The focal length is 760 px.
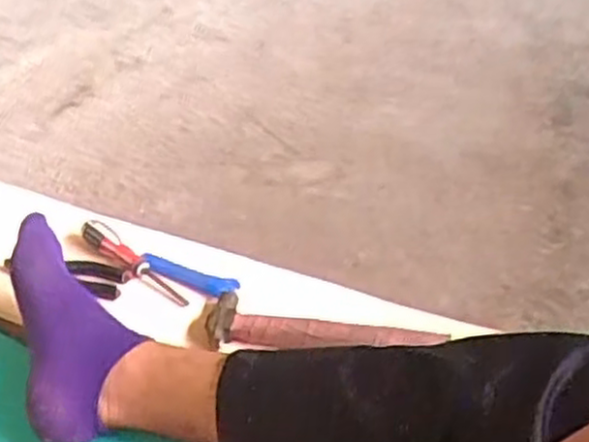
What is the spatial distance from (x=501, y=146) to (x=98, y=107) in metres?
0.609

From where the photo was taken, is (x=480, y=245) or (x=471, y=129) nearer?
(x=480, y=245)

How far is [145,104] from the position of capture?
1.168m

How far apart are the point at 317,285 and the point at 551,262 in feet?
0.897

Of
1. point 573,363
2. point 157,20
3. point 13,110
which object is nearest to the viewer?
point 573,363

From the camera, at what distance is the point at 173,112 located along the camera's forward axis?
1112 millimetres

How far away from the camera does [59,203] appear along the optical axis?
96.9 cm

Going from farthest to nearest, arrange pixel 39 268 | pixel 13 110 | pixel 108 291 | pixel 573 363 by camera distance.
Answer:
pixel 13 110
pixel 108 291
pixel 39 268
pixel 573 363

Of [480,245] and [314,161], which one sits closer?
[480,245]

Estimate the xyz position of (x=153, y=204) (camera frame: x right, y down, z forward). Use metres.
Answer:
(-0.184, -0.022, 1.003)

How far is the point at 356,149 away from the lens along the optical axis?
1.045 m

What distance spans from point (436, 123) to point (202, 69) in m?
0.408

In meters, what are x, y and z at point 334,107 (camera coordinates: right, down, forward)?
(0.059, -0.168, 1.120)

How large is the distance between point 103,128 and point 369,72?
0.401 m

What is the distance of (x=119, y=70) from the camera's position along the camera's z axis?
1.256 metres

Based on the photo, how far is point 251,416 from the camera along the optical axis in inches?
26.09

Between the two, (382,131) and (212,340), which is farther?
(382,131)

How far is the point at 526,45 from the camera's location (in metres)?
1.141

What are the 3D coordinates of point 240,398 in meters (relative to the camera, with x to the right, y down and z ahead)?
(-0.047, 0.155, 0.668)

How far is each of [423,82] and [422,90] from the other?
0.036 ft

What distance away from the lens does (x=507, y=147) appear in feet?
3.206

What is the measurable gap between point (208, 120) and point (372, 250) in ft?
1.151

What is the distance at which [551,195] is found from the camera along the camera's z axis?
93.1 centimetres
